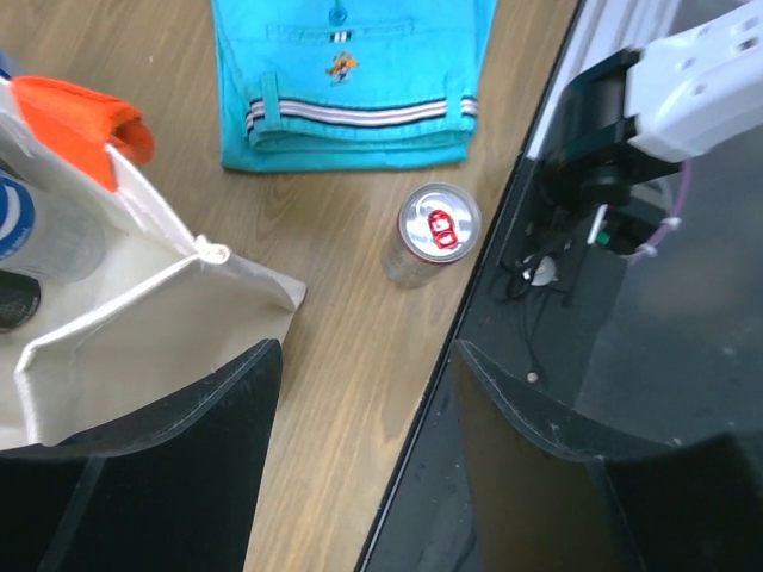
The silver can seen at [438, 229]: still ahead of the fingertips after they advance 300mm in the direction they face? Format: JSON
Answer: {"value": false}
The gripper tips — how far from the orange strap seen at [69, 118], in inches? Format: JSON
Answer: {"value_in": 5.2}
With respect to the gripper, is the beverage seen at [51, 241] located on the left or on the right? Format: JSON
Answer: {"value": "left"}
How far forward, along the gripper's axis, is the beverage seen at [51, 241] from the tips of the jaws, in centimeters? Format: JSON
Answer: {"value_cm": 16.1}
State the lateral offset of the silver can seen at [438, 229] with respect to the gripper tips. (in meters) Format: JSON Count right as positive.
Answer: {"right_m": 0.040}
